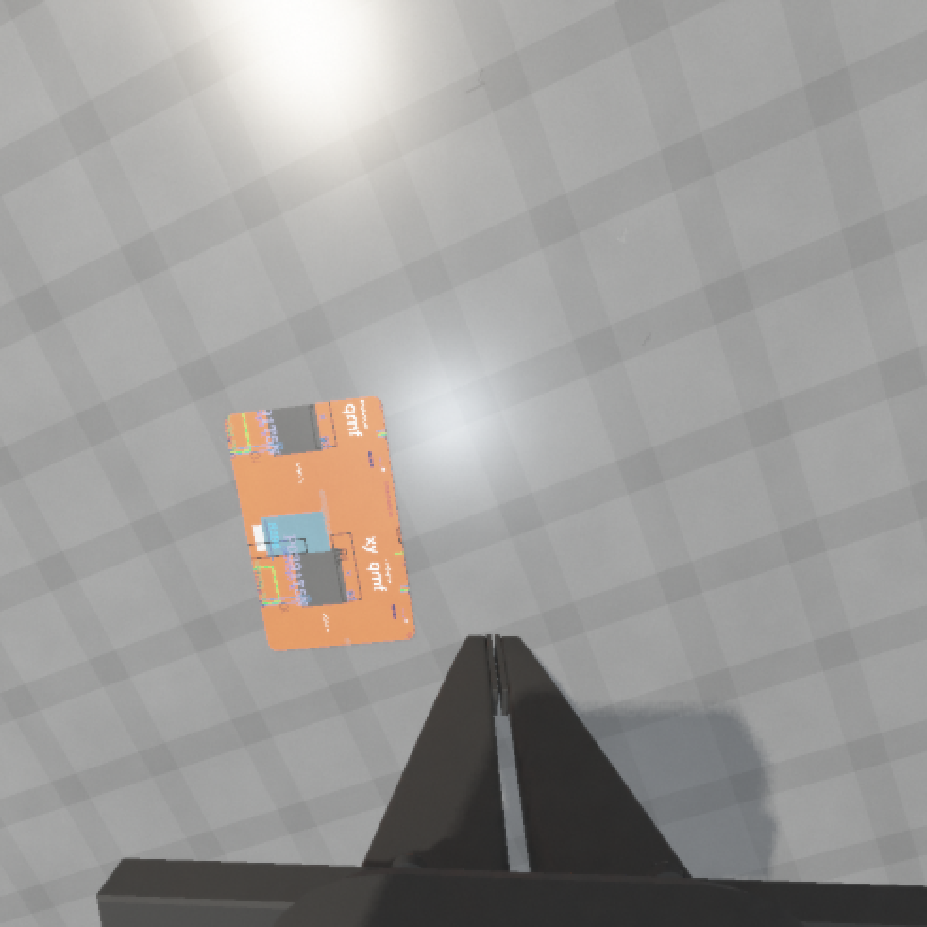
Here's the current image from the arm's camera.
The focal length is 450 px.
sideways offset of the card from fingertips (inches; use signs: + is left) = 2
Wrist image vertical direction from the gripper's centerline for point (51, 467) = up
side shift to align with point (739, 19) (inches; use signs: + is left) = -3
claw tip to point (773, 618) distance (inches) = 4
